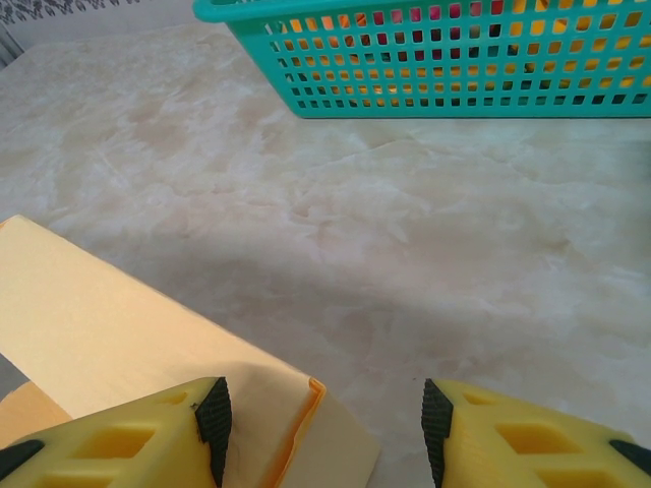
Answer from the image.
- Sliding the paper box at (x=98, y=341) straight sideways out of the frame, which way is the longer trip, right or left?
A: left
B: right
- B
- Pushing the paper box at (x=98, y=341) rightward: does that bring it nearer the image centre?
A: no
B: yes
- B
